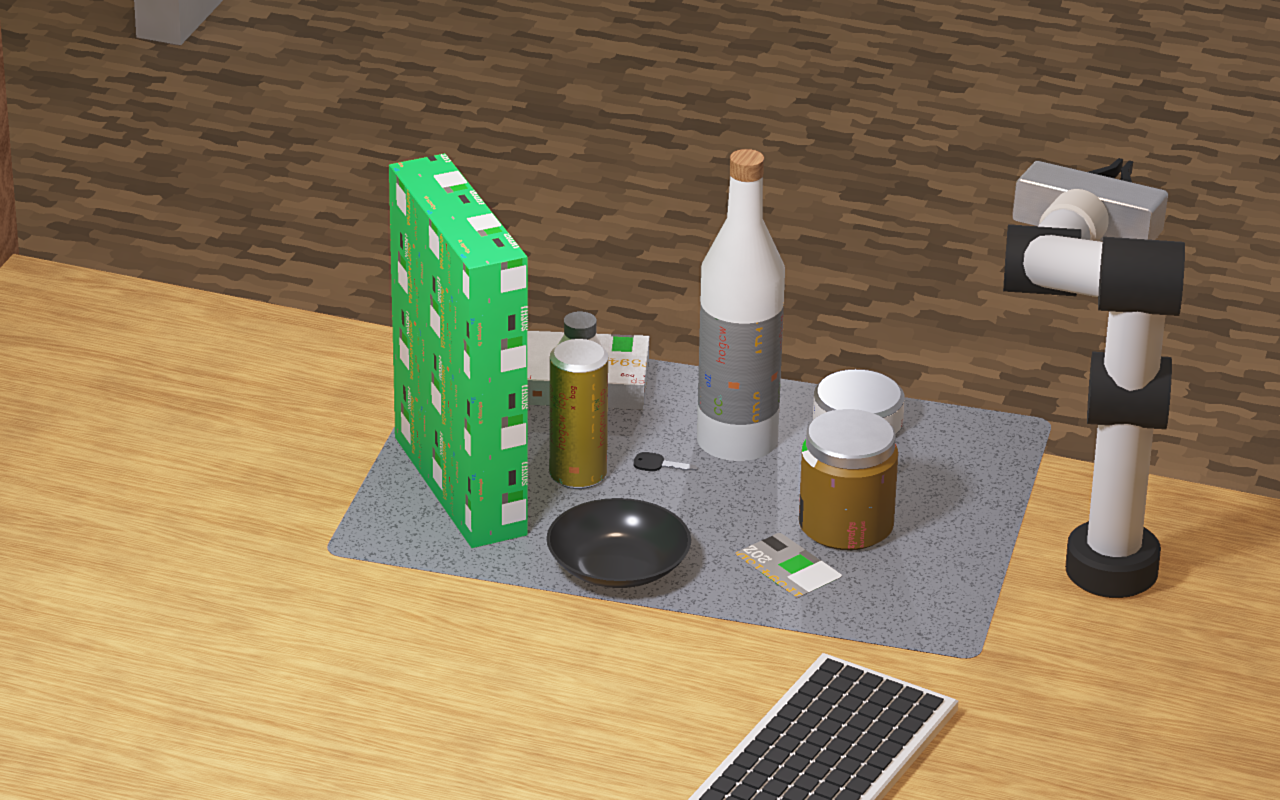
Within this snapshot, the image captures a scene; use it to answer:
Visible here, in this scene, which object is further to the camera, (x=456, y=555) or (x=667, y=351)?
(x=667, y=351)

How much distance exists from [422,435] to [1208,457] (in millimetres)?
2022

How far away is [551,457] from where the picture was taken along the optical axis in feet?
11.933

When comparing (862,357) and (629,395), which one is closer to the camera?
(629,395)

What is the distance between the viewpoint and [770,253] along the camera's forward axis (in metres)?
3.591

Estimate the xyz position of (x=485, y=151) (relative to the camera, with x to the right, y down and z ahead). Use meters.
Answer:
(-0.236, -0.380, 6.078)

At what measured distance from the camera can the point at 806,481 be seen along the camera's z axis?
11.641 ft

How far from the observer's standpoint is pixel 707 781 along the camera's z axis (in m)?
3.263

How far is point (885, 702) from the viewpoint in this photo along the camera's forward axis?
3351mm

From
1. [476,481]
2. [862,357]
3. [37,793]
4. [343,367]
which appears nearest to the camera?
[37,793]

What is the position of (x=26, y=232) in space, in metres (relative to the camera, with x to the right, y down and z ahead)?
(-0.903, -0.247, 5.853)

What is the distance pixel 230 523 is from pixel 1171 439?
2.148m

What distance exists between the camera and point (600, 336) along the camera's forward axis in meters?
3.809

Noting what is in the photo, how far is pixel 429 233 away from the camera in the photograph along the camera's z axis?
3.481 metres

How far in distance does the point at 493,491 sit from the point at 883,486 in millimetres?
347

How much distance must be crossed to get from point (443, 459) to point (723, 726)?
0.406 meters

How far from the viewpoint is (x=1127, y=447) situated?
3.441 meters
